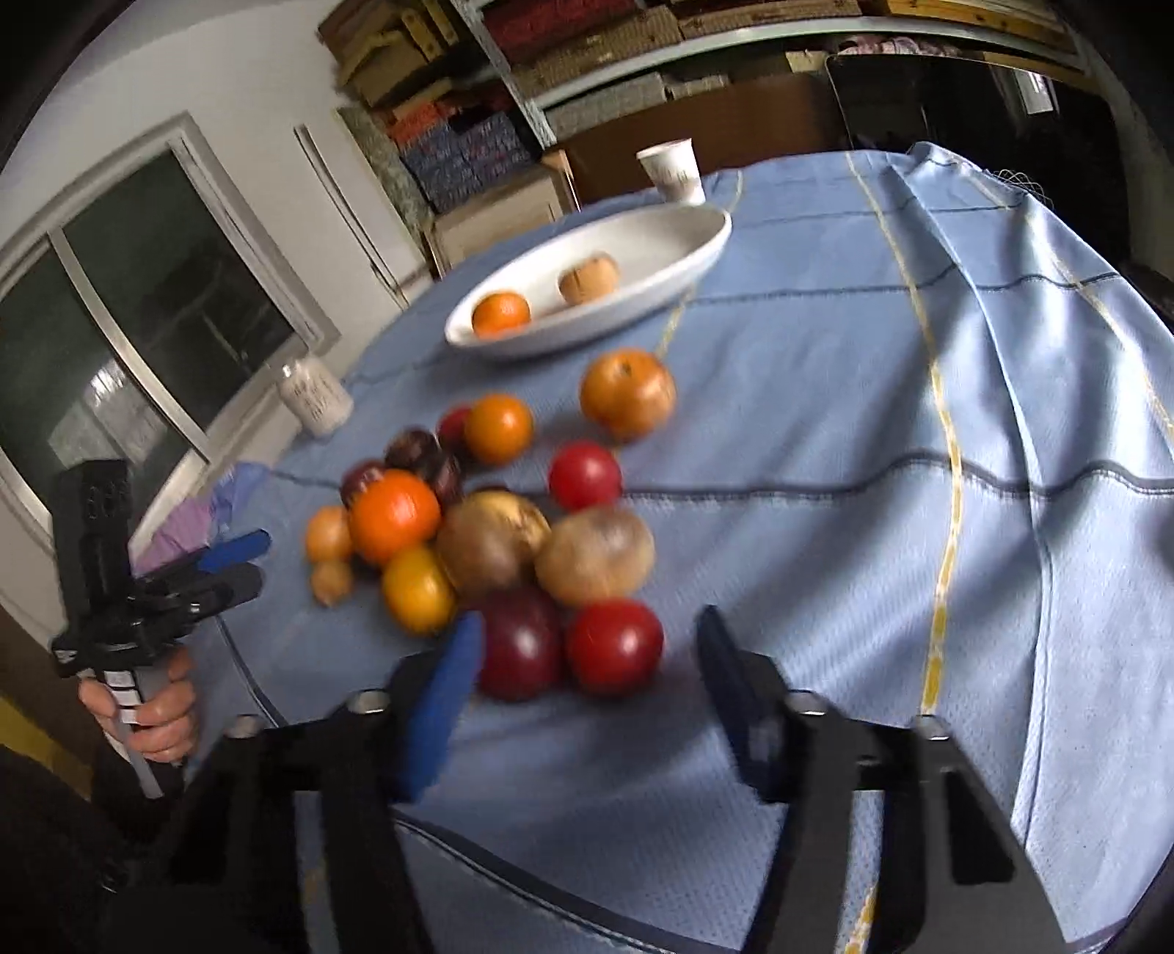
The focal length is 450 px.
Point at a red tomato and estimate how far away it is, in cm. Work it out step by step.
Position in the image: (617, 637)
Opposite edges: (566, 647), (662, 647)
Span in pixels = 662 - 566 = 96 px
Real span ~ 2.8 cm
Distance from the camera = focal length * real span / span in pixels = 450 * 2.8 / 96 = 13.1 cm
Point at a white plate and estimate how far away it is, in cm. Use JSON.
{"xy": [662, 246], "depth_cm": 37.2}
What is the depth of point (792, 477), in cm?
16.4
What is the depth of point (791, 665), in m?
0.111
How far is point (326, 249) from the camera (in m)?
1.204
